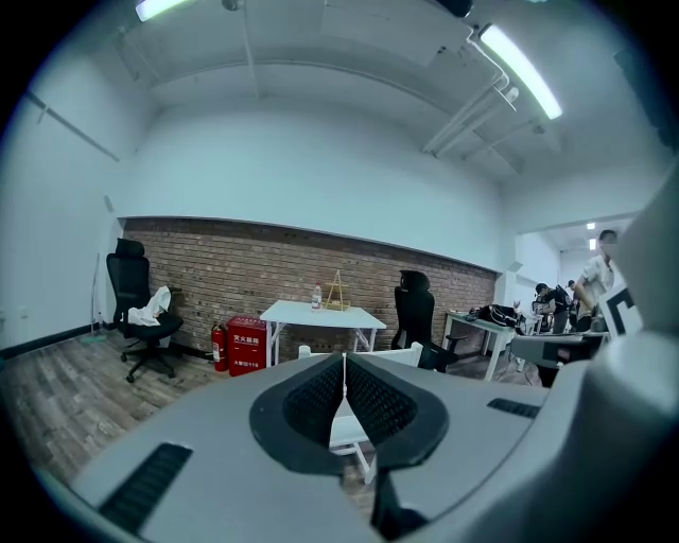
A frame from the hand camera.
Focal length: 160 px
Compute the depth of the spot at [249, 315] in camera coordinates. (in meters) around 1.368 meters
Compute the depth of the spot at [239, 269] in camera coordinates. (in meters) around 1.351 meters
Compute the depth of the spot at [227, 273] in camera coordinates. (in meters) around 1.327 meters
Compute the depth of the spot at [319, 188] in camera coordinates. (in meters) around 1.362 meters
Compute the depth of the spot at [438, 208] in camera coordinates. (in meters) around 1.639 meters
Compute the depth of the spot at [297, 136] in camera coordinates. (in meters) around 1.298 meters
